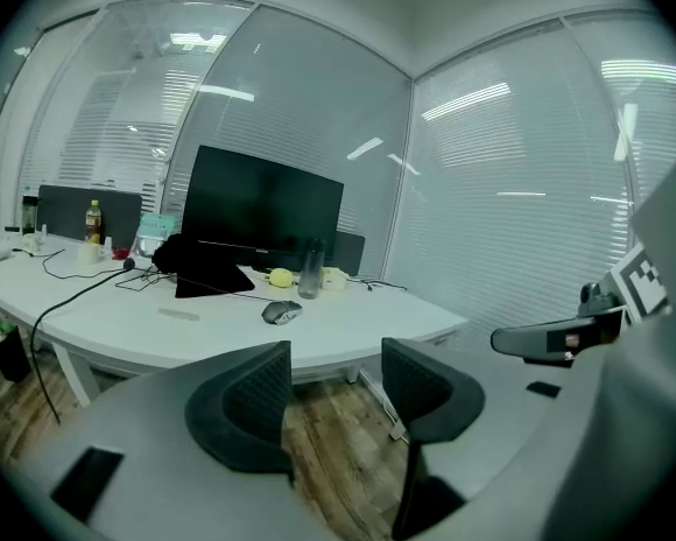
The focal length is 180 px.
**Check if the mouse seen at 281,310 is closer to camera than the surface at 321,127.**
yep

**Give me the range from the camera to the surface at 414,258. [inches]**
about 37.8 inches

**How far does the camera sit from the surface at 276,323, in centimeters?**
about 37.3 centimeters

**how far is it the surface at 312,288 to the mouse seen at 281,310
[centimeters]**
about 19.5 centimeters

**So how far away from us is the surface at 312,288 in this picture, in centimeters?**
about 57.2 centimeters

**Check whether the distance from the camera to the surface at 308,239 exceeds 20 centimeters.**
yep

